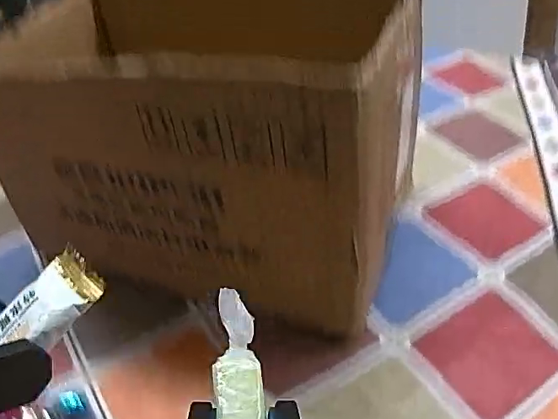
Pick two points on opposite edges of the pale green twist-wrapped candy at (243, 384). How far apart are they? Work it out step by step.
Physical span ~ 1.1 cm
Endpoints: (212, 388), (263, 382)
Span in pixels = sqrt((263 - 212)**2 + (388 - 382)**2) = 51 px
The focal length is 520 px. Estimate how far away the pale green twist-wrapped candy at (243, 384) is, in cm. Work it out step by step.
Depth = focal length * physical span / span in pixels = 520 * 1.1 / 51 = 11.2 cm
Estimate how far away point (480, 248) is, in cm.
30.1
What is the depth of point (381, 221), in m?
0.237
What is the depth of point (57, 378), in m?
0.284
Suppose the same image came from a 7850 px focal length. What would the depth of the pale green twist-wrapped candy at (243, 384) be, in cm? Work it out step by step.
Depth = focal length * physical span / span in pixels = 7850 * 1.1 / 51 = 169.3 cm
